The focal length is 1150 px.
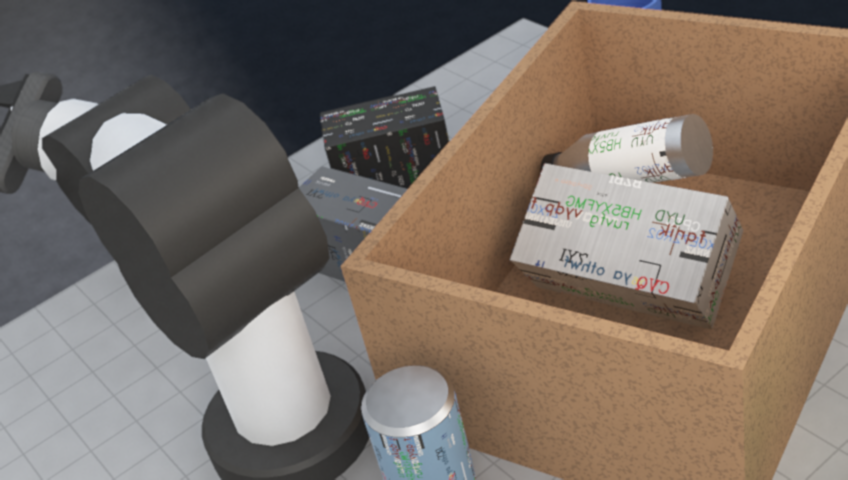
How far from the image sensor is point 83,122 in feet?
3.378

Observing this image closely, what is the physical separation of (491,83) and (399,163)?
0.732ft

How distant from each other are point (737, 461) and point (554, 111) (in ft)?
1.395

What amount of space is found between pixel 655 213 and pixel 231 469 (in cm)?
39.6

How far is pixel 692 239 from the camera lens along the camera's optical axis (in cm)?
91.3

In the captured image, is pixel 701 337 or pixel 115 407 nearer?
pixel 701 337

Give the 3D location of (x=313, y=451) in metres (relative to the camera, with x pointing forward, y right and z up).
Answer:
(0.887, -0.086, -0.164)

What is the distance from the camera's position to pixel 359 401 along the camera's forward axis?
3.017 feet

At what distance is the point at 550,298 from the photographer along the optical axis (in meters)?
1.018

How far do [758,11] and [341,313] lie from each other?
7.040 ft

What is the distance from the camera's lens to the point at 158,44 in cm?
338.0

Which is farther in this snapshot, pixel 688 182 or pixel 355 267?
pixel 688 182

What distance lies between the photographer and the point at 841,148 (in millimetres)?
837

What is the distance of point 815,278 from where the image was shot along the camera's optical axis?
0.819 meters

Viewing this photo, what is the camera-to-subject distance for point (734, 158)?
1085mm

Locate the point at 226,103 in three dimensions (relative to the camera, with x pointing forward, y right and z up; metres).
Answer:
(0.802, -0.138, 0.096)
